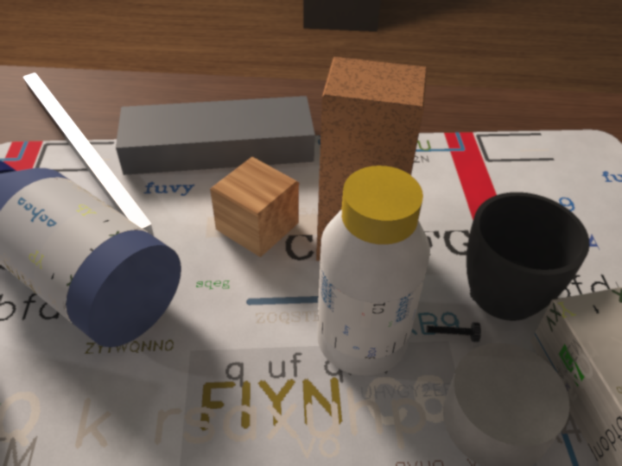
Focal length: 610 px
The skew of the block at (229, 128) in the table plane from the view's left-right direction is 7 degrees.
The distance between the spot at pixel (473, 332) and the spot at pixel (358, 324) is 0.071 m.
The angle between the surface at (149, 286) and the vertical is 0 degrees.
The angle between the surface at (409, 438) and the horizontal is 0 degrees.
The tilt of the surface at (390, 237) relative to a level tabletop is 90 degrees.
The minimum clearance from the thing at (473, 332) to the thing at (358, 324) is 0.009 m.
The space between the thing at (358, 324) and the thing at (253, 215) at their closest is 0.049 m.
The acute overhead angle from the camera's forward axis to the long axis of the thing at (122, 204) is 38 degrees.
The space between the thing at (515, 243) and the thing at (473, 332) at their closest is 0.010 m.
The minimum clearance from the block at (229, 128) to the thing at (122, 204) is 0.008 m.
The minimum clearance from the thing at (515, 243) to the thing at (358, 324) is 0.032 m.
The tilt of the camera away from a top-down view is 43 degrees.
